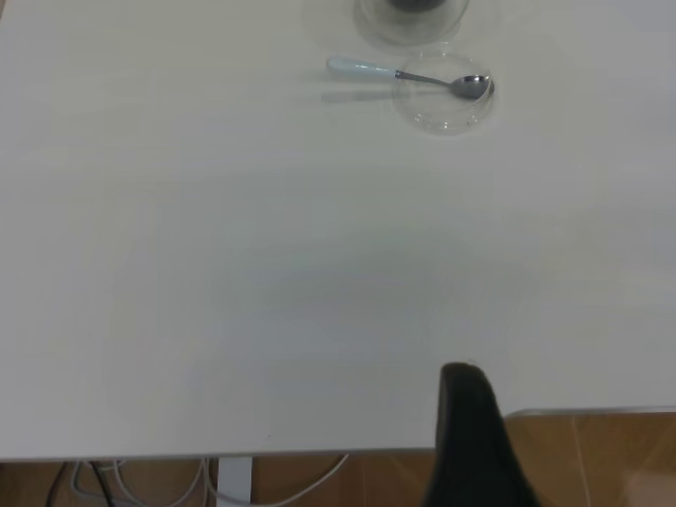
[request] Where in the image do you see the blue spoon, and how far from the camera (in inches)?
[reply] (401, 74), 23.1 inches
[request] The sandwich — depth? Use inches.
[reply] The camera can't see the sandwich from here.
